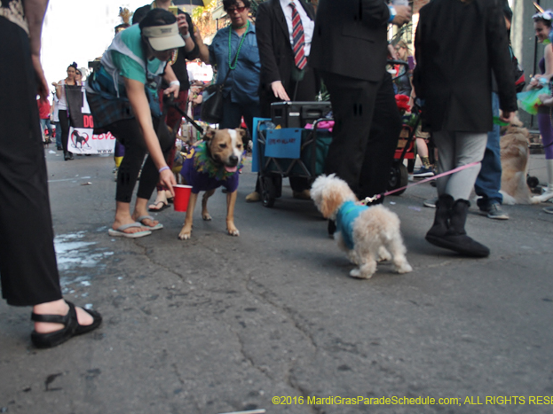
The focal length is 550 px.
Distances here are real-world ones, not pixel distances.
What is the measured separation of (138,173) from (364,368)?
295 cm

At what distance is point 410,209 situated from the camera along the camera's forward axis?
222 inches

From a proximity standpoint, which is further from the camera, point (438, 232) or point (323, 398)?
point (438, 232)

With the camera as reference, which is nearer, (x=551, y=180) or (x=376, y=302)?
(x=376, y=302)

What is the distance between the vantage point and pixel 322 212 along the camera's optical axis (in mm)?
3525

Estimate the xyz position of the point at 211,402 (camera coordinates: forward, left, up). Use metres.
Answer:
(1.81, 0.21, -0.64)

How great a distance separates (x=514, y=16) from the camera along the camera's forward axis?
12.9m

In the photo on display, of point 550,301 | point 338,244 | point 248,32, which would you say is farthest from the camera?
point 248,32

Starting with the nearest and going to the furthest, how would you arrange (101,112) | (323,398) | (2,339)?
(323,398), (2,339), (101,112)

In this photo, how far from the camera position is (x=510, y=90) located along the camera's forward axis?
3646 millimetres

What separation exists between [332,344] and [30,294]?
1205mm

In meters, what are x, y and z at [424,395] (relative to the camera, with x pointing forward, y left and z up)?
(1.84, -0.50, -0.63)

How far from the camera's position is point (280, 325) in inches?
96.1

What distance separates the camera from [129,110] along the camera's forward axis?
4.24 meters

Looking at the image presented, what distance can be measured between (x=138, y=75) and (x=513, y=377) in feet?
9.73

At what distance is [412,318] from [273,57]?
11.1 feet

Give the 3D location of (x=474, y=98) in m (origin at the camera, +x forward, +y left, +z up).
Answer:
(3.66, -1.32, 0.72)

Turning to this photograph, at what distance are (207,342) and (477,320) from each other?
1.23 metres

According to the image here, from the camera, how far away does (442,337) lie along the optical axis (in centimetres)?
231

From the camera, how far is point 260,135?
19.2ft

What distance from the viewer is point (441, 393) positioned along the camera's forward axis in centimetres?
185

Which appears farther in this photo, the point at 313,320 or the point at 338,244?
the point at 338,244

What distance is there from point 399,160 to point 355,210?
3072mm
